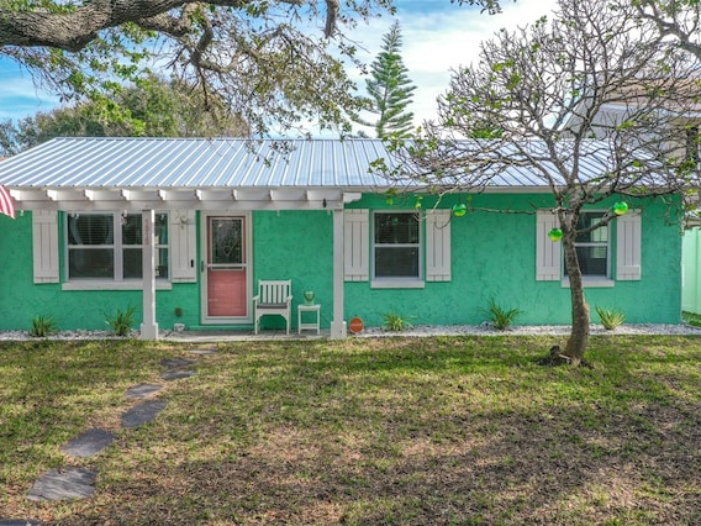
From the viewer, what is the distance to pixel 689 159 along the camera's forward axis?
544 cm

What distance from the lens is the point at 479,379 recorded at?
6129mm

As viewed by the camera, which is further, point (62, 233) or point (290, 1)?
point (62, 233)

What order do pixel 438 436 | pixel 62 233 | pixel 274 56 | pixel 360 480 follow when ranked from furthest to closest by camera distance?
pixel 62 233 → pixel 274 56 → pixel 438 436 → pixel 360 480

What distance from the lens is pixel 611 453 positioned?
4.07 metres

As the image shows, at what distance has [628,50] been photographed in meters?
6.22

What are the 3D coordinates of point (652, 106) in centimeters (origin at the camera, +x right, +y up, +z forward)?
(353, 183, 625)

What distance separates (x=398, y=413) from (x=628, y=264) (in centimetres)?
676

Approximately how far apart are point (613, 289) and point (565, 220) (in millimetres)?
3796

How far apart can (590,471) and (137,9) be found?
15.9ft

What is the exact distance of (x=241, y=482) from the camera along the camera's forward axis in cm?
362

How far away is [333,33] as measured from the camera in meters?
6.08

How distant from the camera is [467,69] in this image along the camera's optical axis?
6941 millimetres

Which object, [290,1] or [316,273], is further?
[316,273]

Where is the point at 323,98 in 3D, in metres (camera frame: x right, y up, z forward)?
(-0.32, 1.98, 6.41)

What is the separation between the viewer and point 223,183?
9000mm

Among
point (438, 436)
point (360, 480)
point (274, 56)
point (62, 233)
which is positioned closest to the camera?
point (360, 480)

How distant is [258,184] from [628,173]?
5544 mm

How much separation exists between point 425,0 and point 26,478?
647cm

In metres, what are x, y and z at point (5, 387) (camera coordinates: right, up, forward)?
(-3.86, -1.39, 5.96)

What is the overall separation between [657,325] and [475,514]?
8.13 meters

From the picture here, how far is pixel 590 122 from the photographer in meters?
6.14

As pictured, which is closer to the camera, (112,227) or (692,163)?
(692,163)
